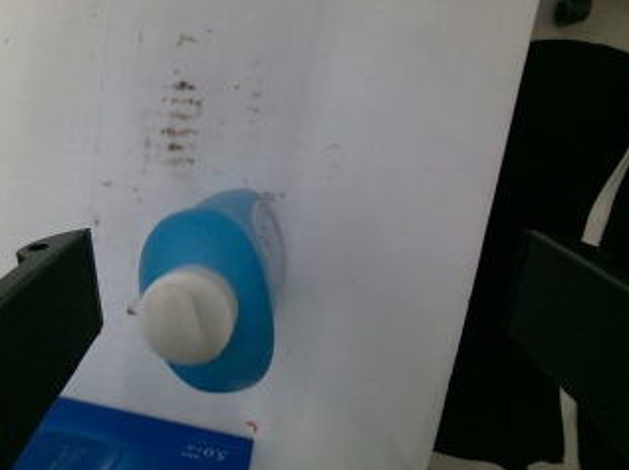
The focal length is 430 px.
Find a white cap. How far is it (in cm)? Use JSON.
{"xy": [189, 302], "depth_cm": 13.6}
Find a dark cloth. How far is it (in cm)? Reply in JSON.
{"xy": [590, 82], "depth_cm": 40.4}
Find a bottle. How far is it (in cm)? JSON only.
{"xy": [213, 254], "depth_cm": 16.2}
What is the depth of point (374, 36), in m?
0.312
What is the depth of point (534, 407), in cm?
40.4
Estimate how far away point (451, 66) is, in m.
0.310
